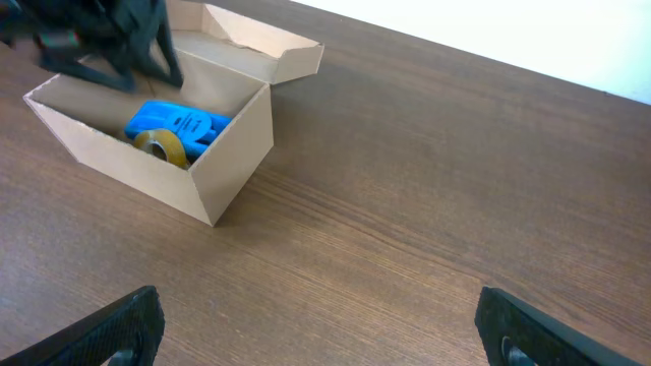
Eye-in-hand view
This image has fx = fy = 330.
**The yellow tape roll @ x=157, y=141 is on the left or the right of the end effector?**
I'm going with left.

**Along the gripper's axis, how far is the yellow tape roll @ x=157, y=141 ahead of the jaws (m)?**
Roughly 0.275 meters.

